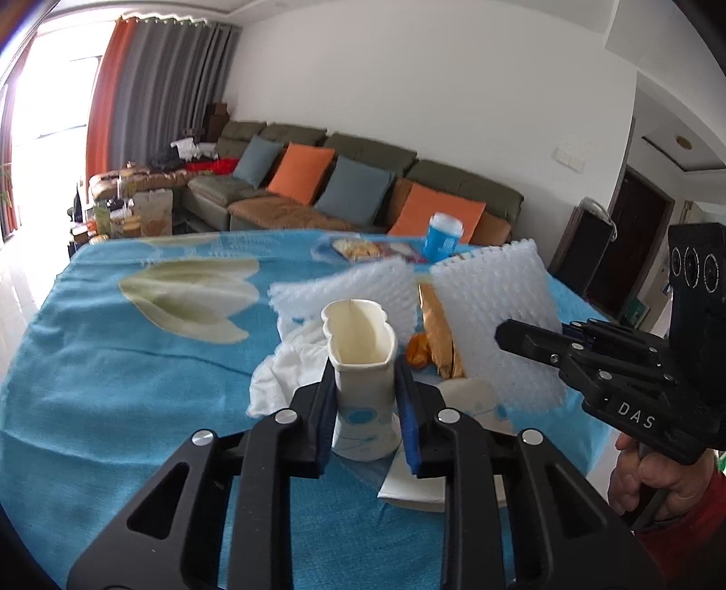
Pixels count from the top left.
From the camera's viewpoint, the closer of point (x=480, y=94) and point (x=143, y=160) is point (x=480, y=94).
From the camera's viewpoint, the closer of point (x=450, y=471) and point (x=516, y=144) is point (x=450, y=471).
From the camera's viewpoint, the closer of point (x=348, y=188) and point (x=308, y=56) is point (x=348, y=188).
